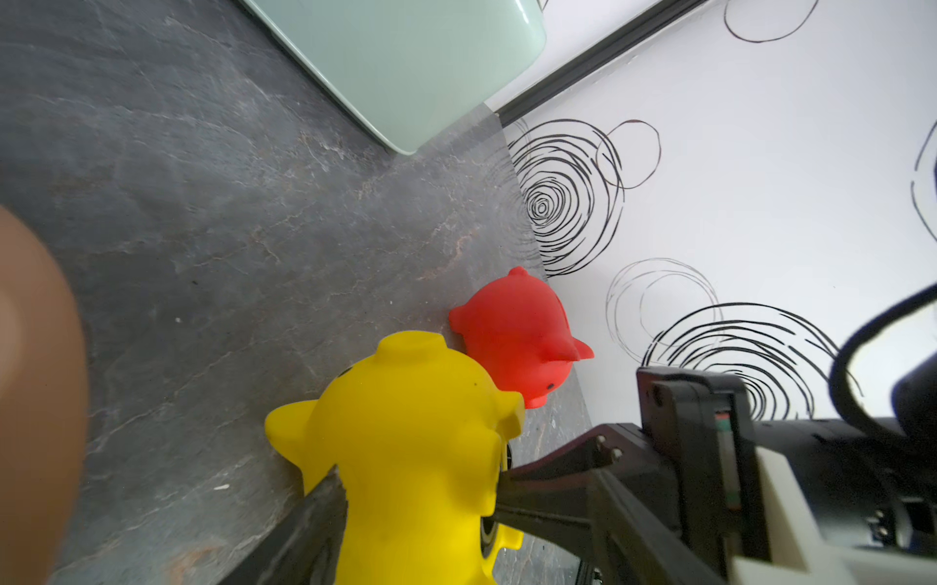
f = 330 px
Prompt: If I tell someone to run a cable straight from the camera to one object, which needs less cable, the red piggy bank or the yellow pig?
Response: the yellow pig

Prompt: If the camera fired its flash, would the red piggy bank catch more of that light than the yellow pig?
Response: no

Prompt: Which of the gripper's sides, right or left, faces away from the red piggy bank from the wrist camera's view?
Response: left

